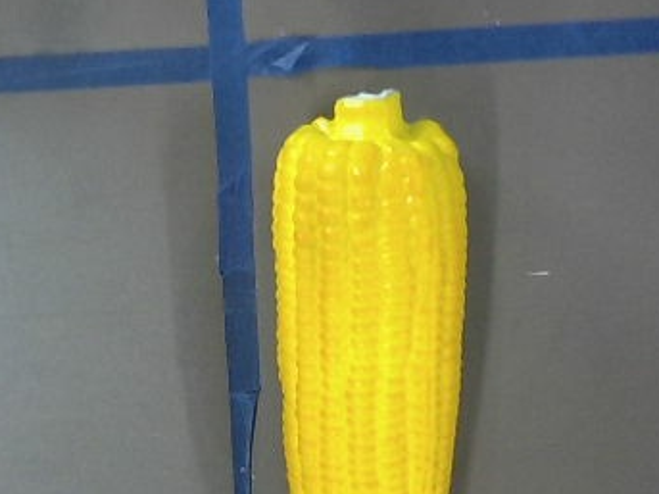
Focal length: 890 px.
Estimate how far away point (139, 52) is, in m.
0.248
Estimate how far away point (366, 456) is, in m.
0.235
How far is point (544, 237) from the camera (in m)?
0.266
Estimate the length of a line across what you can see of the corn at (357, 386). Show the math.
True span ≈ 4.8 cm
Edge pixels: (283, 386), (460, 386)
Span in the image = 460 − 283 = 177 px
